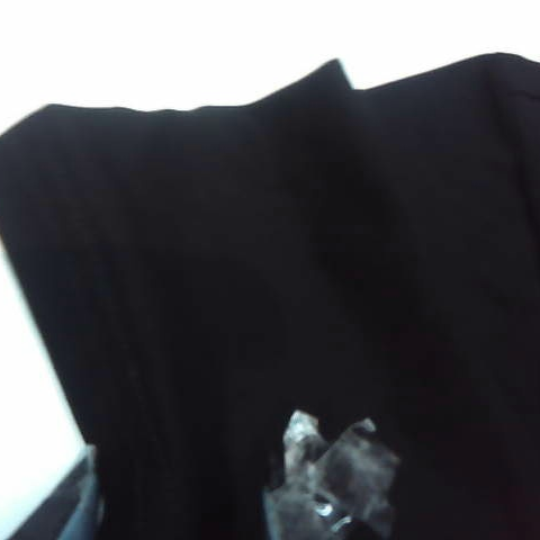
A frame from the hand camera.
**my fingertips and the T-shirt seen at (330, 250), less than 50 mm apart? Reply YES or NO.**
NO

